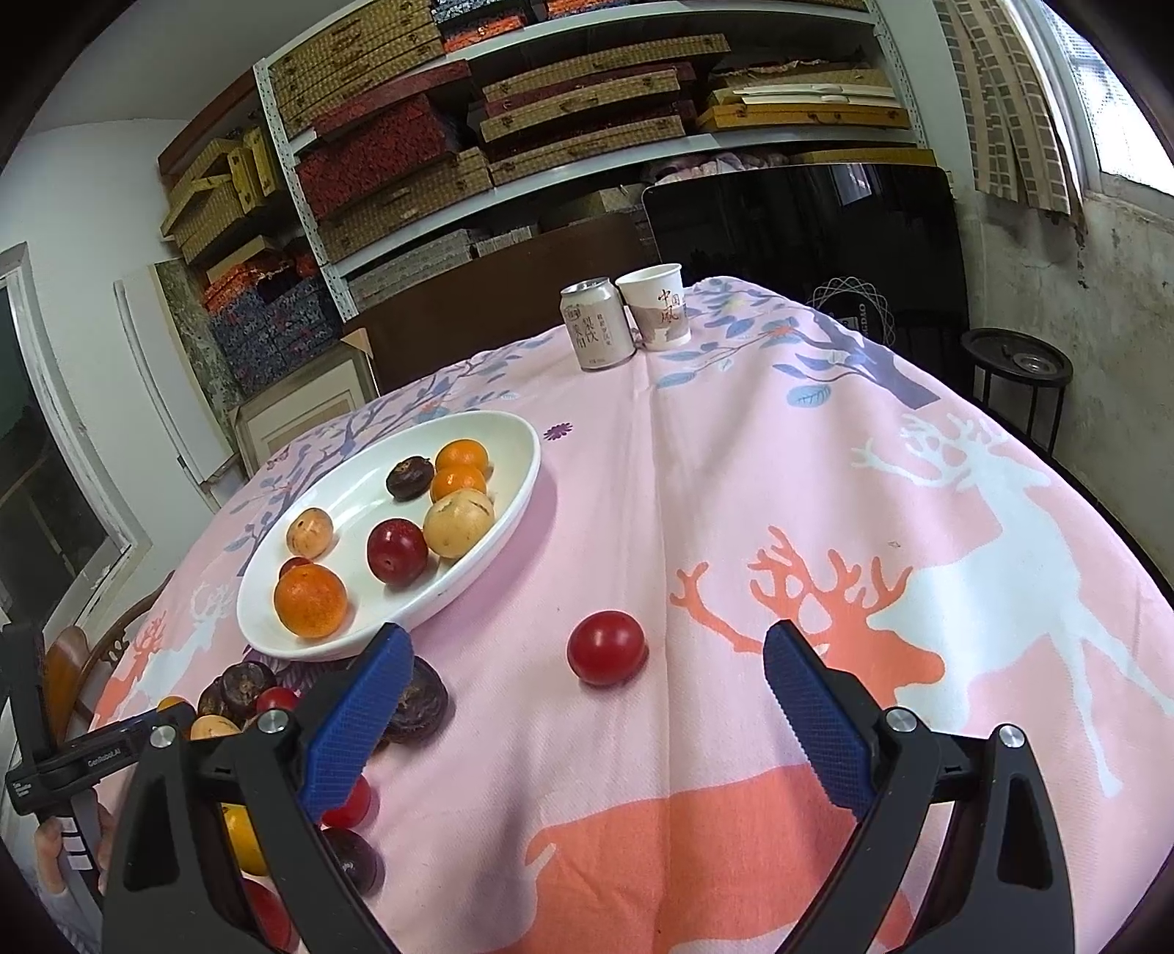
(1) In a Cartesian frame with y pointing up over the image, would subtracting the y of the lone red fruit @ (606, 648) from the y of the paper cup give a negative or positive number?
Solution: positive
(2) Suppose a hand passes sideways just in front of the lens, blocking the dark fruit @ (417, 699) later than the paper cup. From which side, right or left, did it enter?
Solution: right
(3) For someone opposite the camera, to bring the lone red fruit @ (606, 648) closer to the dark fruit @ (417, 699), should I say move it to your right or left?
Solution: right
